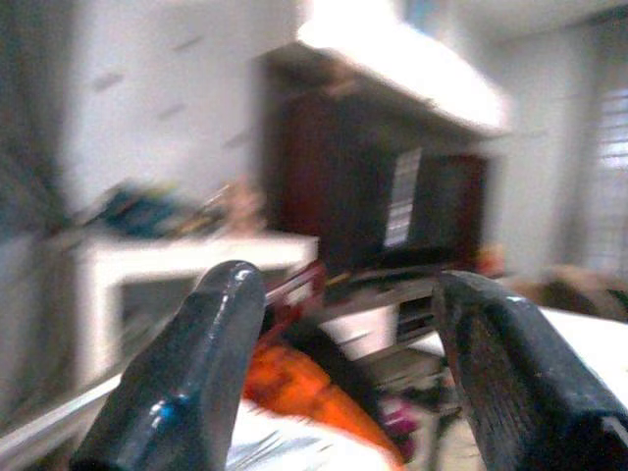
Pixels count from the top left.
viewer distance to the point at (208, 299) (mm):
77
the point at (541, 378) distance from viewpoint (mm):
61
larger camera distance the point at (442, 330) or the point at (226, 404):
point at (442, 330)
the point at (182, 312)/the point at (106, 248) farther from lens:
point at (106, 248)
the point at (467, 314) camera range (mm):
81
distance between the point at (442, 330) and the point at (208, 299) (mm):
56
